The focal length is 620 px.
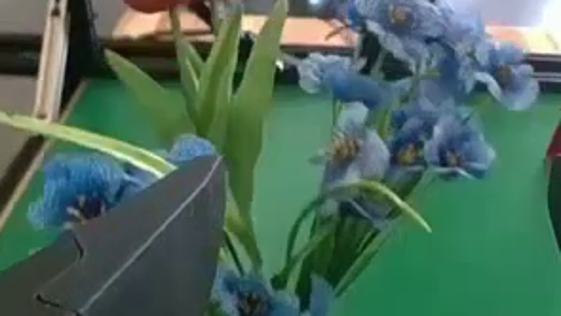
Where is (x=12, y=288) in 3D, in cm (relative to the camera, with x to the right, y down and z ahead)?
(-2.7, 1.3, 6.7)

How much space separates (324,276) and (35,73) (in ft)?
1.987

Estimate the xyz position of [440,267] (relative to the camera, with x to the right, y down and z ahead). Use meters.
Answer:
(0.136, 0.092, 0.525)

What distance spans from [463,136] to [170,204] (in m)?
0.174

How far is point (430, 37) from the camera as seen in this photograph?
24.3 centimetres

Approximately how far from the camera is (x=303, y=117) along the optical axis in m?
0.707

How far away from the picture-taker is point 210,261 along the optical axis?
9.9 centimetres

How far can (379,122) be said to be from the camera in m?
0.256

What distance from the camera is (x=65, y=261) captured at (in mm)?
72

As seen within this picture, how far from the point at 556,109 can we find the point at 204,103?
57.0 cm

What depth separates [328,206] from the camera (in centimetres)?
25.4

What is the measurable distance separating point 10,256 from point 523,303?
421 mm

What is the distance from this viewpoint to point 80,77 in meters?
0.745

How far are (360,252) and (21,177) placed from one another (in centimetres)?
44.5

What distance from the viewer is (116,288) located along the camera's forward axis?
0.068 meters

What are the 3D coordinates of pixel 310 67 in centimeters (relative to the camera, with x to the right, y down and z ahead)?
(1.4, -4.1, 27.7)

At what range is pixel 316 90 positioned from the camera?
0.275 meters

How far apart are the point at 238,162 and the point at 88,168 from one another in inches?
4.26
